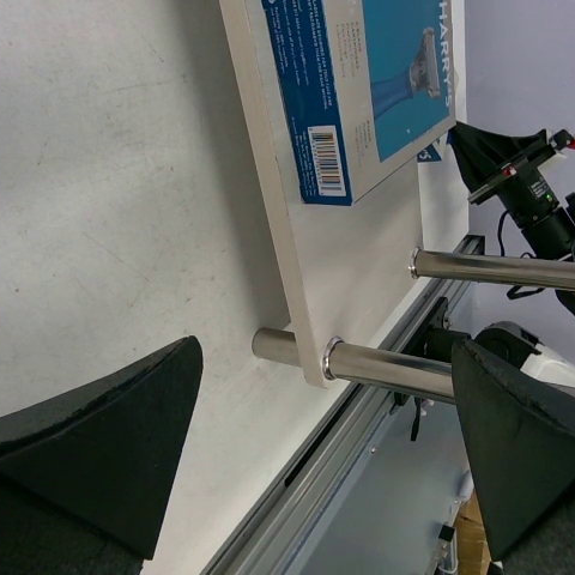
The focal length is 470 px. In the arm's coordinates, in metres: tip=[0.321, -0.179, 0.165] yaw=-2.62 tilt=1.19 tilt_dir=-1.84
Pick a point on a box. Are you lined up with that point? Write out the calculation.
Box: at (363, 65)
Going straight down, the gripper lands at: (60, 299)
Gap right in the image ≈ 0.119 m
Gap up in the image ≈ 0.122 m
Image right, in the arm's axes = (cos(yaw), sin(yaw)) = (cos(-2.62), sin(-2.62)) = (-0.867, -0.498)
Image up, in the arm's axes = (-sin(yaw), cos(yaw)) = (0.498, -0.867)
Move = gap right * image right + gap up * image up = 0.119 * (-0.867, -0.498) + 0.122 * (0.498, -0.867) = (-0.042, -0.165) m
New position = tip + move = (0.321, -0.179) + (-0.042, -0.165) = (0.279, -0.344) m
Distance to move = sqrt((-0.042)^2 + (-0.165)^2) = 0.170 m
Lined up (within 0.02 m)? 0.170 >= 0.02, so no
